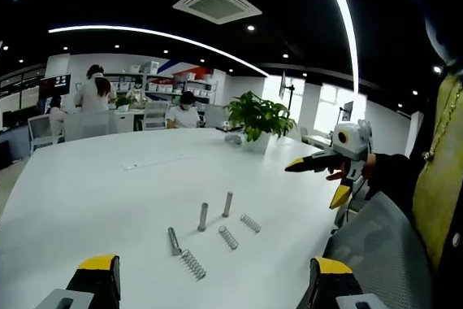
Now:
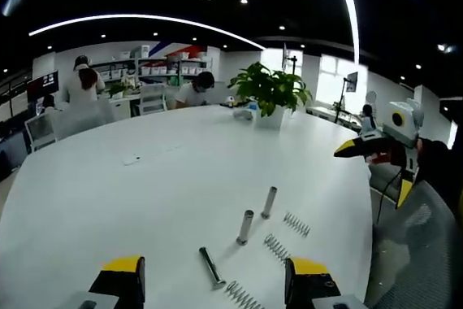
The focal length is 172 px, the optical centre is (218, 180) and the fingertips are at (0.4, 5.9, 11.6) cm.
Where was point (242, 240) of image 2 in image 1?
[201, 227]
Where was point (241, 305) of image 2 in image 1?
[190, 268]
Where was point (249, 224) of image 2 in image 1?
[205, 215]
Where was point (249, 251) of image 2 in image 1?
[205, 236]
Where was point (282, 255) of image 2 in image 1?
[230, 242]
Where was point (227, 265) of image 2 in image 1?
[185, 241]
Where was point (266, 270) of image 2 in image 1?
[215, 250]
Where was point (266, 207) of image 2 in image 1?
[226, 209]
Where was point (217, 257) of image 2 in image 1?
[180, 236]
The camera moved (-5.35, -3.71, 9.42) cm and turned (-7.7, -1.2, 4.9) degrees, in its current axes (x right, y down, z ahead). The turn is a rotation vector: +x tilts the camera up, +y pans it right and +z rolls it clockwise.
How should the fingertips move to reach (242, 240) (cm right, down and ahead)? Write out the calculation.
In image 1: (201, 227)
Lens distortion: small
Without the rotation = (201, 227) rotated by (7.7, 1.2, -4.9) degrees = (208, 204)
Disparity in y = 204 - 240 = -36 px
Pixels from centre = 204 - 180 = 24 px
Depth = (focal length * move down - pixels from centre * move ahead) / disparity = (172 * (-3.71) - 24 * 9.42) / (-36) = (-638.12 - 226.08) / (-36) = -864.2 / (-36) = 24.0 cm
Right of the camera ~ 3.5 cm
Down from the camera ~ 8.8 cm
Offset = (right, down, depth) - fingertips = (3.5, 8.8, 24.0) - (0.4, 5.9, 11.6) = (3.1, 2.9, 12.4) cm
Would the fingertips close on that exact spot? no
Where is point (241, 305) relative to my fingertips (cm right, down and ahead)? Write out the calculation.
In image 1: (190, 268)
Lens distortion: too large to triangulate
Depth by eye ~ 15.8 cm
Right of the camera ~ 2.7 cm
Down from the camera ~ 14.3 cm
Offset = (right, down, depth) - fingertips = (2.7, 14.3, 15.8) - (0.4, 5.9, 11.6) = (2.3, 8.4, 4.2) cm
Would the fingertips close on that exact spot? no
